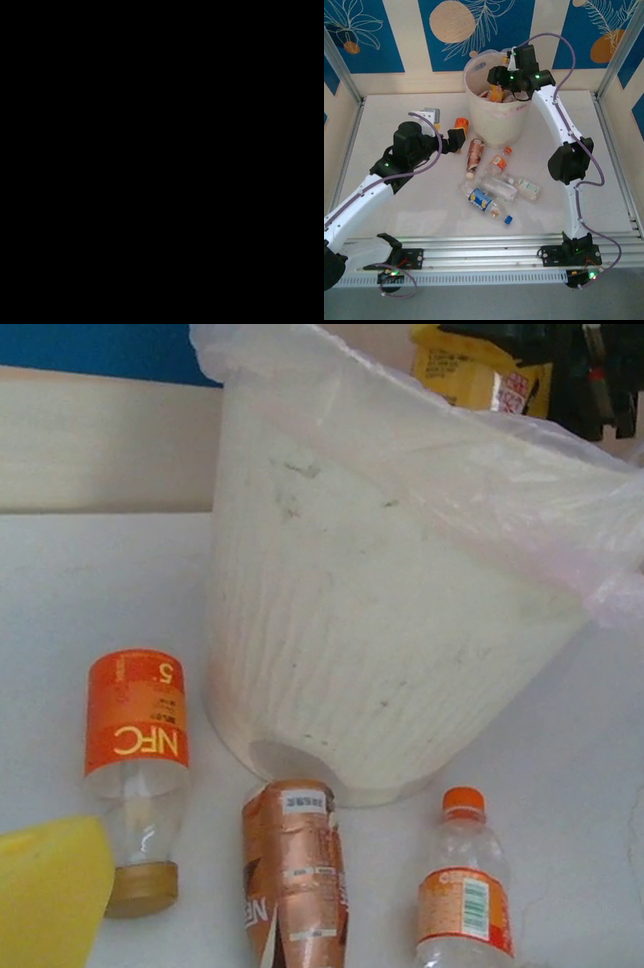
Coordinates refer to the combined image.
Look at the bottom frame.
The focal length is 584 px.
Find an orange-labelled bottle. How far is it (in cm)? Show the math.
Location: (135, 764)
Edge pixels: (137, 650), (137, 916)
Span in pixels = 916 − 650 = 266 px
Physical span ≈ 15.2 cm
Distance from the camera = focal length × physical span ÷ span in pixels = 584 × 15.2 ÷ 266 = 33.4 cm
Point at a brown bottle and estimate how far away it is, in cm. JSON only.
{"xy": [296, 881], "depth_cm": 31.0}
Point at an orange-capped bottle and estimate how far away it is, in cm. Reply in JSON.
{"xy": [463, 897], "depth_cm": 33.6}
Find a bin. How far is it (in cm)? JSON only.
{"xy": [361, 631], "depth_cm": 27.1}
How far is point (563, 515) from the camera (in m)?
0.206
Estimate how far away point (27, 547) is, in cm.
46.7
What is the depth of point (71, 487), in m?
0.501
